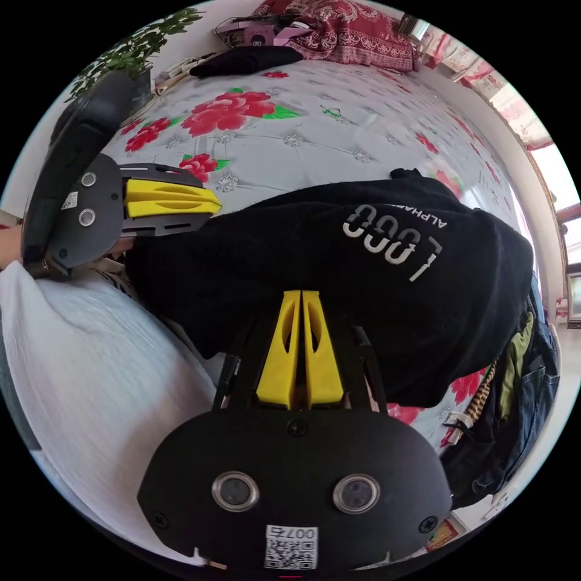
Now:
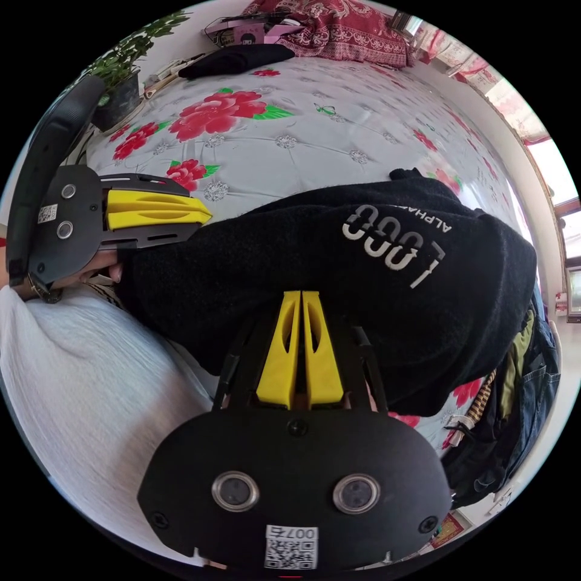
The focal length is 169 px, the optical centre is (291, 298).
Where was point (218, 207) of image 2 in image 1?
[228, 198]
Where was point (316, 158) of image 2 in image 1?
[321, 157]
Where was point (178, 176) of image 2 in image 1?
[191, 168]
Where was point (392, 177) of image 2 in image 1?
[392, 176]
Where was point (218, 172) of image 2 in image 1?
[229, 166]
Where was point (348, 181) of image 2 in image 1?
[351, 178]
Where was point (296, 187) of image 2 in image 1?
[302, 182]
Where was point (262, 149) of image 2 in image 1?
[271, 146]
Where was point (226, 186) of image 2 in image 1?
[235, 179]
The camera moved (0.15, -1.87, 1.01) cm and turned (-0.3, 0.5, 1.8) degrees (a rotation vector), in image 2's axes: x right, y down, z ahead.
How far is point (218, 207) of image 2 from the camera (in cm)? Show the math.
Match in image 1: (228, 198)
Lens distortion: too large to triangulate
Depth by eye: about 18.9 cm
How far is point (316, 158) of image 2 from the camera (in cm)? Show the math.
Match in image 1: (321, 157)
Lens distortion: too large to triangulate
Depth by eye: about 20.2 cm
